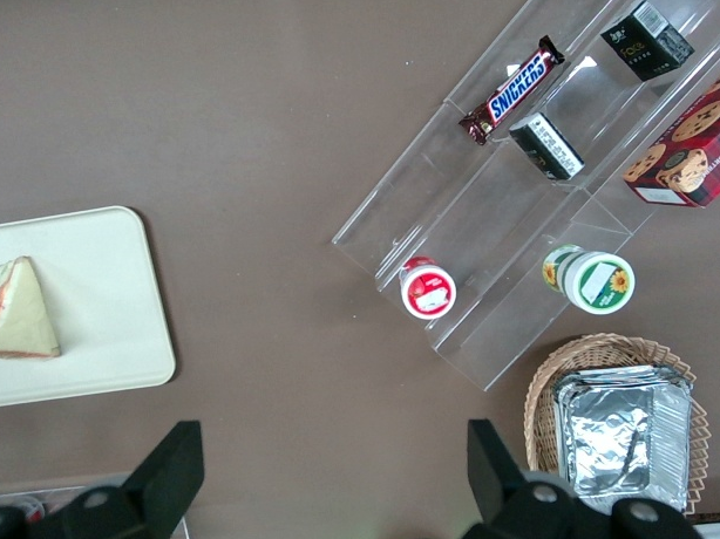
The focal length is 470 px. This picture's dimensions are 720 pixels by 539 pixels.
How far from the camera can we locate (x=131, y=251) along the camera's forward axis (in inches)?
24.72

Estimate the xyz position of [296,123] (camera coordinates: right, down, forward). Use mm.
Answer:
(-81, -186, 590)

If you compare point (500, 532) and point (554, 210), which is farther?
point (554, 210)

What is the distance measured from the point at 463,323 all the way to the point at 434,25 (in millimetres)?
379

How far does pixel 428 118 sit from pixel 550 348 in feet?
1.160

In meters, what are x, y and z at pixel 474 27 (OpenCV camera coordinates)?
(0.138, -0.293, 0.559)

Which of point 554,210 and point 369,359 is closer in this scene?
point 554,210

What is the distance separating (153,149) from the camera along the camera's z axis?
0.603 meters

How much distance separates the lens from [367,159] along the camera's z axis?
23.47 inches

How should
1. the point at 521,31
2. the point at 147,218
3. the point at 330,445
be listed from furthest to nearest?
the point at 330,445, the point at 147,218, the point at 521,31

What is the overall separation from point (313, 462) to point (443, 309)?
0.387m

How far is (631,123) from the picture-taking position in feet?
1.817

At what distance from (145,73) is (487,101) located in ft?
1.369

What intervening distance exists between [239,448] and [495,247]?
46.0 centimetres

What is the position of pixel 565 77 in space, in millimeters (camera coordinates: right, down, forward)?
(243, -227, 547)

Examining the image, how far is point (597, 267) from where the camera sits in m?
0.383

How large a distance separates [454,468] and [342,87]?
548mm

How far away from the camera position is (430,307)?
16.26 inches

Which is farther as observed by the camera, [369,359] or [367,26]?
[369,359]

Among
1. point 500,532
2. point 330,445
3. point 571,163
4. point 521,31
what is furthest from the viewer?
point 330,445

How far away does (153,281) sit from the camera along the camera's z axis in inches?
25.03

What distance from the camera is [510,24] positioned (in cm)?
55.3

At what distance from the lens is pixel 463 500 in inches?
27.22
